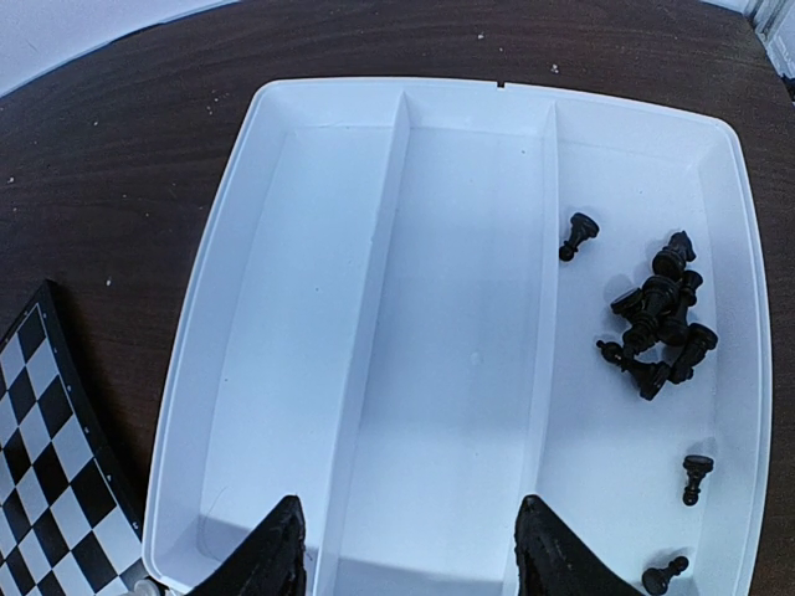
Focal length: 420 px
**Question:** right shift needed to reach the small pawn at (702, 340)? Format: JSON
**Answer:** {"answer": true}

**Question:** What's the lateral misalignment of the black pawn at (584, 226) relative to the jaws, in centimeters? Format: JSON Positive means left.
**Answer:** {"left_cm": -8.6}

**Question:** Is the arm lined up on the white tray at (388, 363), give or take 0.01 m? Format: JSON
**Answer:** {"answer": false}

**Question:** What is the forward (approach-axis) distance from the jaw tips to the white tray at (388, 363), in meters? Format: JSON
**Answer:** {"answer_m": 0.105}

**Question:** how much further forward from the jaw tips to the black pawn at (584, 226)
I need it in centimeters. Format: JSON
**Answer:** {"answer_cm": 12.7}

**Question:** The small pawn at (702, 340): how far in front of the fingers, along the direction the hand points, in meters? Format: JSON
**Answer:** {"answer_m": 0.082}

